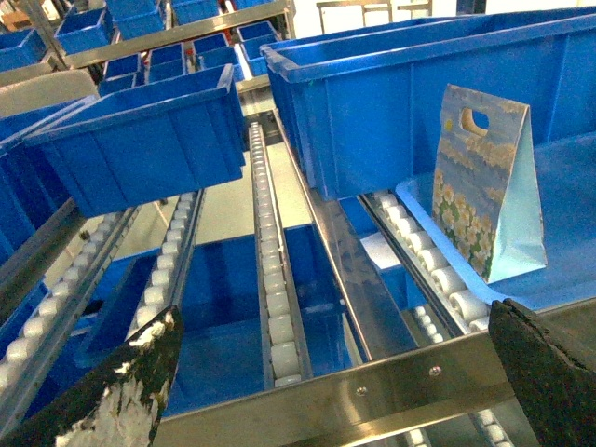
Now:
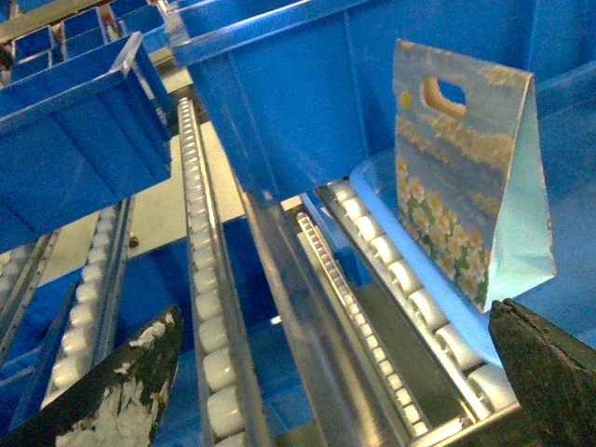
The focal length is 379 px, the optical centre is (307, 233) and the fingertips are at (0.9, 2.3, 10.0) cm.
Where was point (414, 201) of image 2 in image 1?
[445, 204]
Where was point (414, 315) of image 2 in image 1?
[435, 285]
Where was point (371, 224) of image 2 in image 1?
[408, 224]
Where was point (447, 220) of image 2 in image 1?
[468, 214]
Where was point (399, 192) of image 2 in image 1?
[434, 198]
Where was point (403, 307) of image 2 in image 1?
[426, 281]
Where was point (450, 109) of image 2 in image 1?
[478, 130]
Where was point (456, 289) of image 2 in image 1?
[470, 268]
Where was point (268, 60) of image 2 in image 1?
[351, 90]
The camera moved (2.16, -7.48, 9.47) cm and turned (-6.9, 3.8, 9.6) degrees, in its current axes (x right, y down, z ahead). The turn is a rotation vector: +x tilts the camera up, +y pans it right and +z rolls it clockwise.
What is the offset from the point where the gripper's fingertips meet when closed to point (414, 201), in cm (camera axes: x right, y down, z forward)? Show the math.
Same point in image 1: (445, 204)
Lens distortion: small
With the camera's turn undone = (445, 204) rotated by (6.9, -3.8, -9.6) degrees = (409, 138)
Disparity in y = 138 - 201 = -63 px
Pixels from centre = 138 - 233 = -95 px
Depth = (focal length * move down - pixels from centre * move ahead) / disparity = (379 * (-7.48) - (-95) * 9.47) / (-63) = (-2834.92 - (-899.65)) / (-63) = -1935.27 / (-63) = 30.7 cm
Right of the camera = (x - centre x) * depth / focal length = (414 - 307) * 30.7 / 379 = 8.7 cm
Down from the camera = (y - centre y) * depth / focal length = (201 - 233) * 30.7 / 379 = -2.6 cm
Offset = (right, down, depth) - fingertips = (8.7, -2.6, 30.7) - (0.9, 2.3, 10.0) = (7.8, -4.9, 20.7) cm
Would closing now pinch that exact spot? no
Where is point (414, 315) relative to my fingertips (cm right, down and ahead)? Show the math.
Same point in image 1: (435, 285)
Lens distortion: small
With the camera's turn undone = (435, 285) rotated by (6.9, -3.8, -9.6) degrees = (410, 219)
Disparity in y = 219 - 315 = -96 px
Pixels from centre = 219 - 233 = -14 px
Depth = (focal length * move down - pixels from centre * move ahead) / disparity = (379 * (-7.48) - (-14) * 9.47) / (-96) = (-2834.92 - (-132.58)) / (-96) = -2702.34 / (-96) = 28.1 cm
Right of the camera = (x - centre x) * depth / focal length = (414 - 307) * 28.1 / 379 = 7.9 cm
Down from the camera = (y - centre y) * depth / focal length = (315 - 233) * 28.1 / 379 = 6.1 cm
Offset = (right, down, depth) - fingertips = (7.9, 6.1, 28.1) - (0.9, 2.3, 10.0) = (7.0, 3.8, 18.1) cm
Would closing now pinch that exact spot? no
